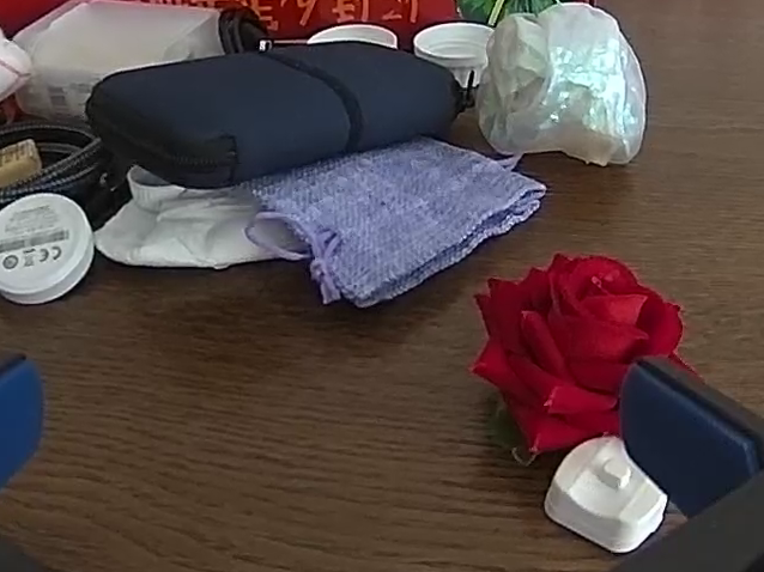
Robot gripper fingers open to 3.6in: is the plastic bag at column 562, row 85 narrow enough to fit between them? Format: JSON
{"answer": true}
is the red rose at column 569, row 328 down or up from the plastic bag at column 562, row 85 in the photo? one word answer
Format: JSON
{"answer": "down"}
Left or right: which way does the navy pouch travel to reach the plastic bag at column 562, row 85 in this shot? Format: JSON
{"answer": "right"}
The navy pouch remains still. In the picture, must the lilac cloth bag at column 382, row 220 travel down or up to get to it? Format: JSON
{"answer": "up"}
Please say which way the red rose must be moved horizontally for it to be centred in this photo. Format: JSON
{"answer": "left"}
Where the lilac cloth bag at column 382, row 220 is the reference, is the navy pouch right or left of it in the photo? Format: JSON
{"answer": "left"}
